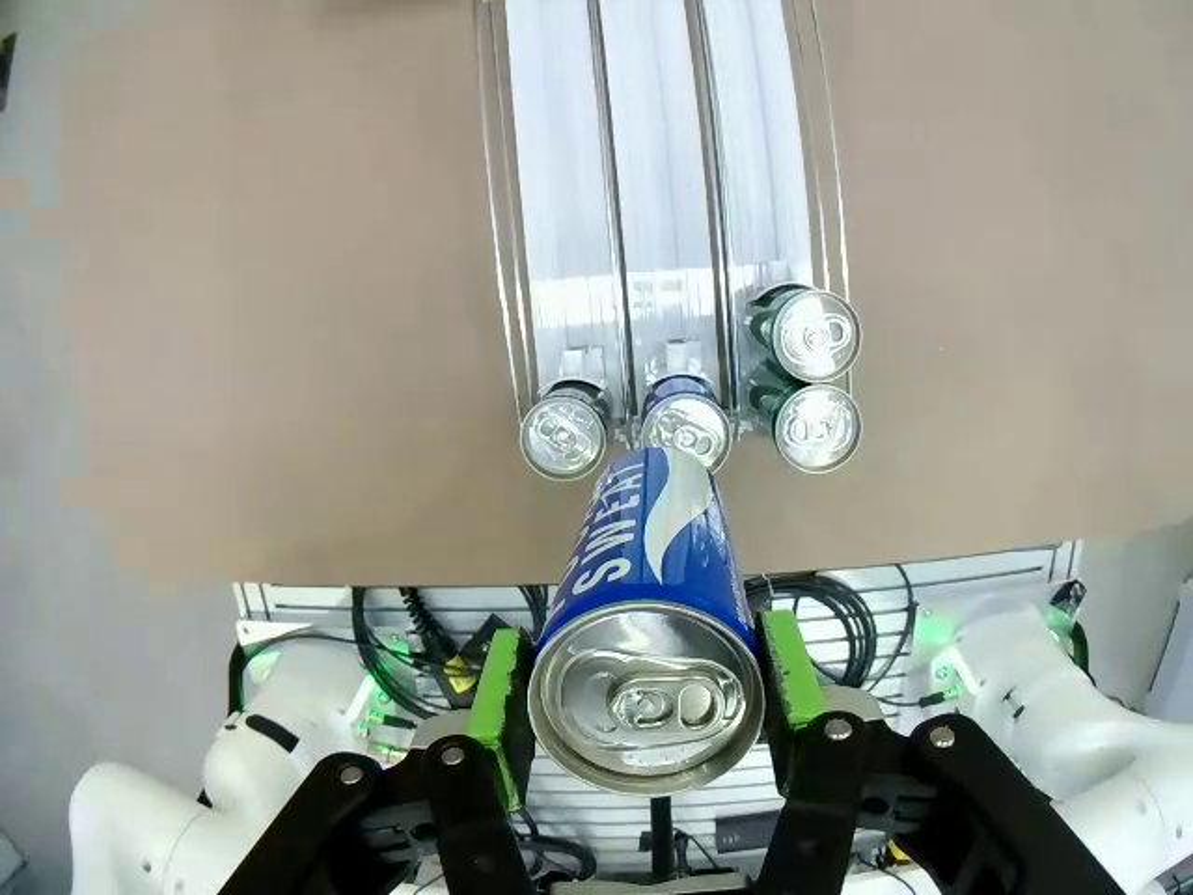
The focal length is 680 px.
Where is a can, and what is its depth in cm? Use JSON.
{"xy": [685, 418], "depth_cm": 37.5}
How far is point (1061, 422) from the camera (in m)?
0.49
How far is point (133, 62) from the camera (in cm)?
46.8
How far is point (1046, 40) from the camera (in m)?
0.41
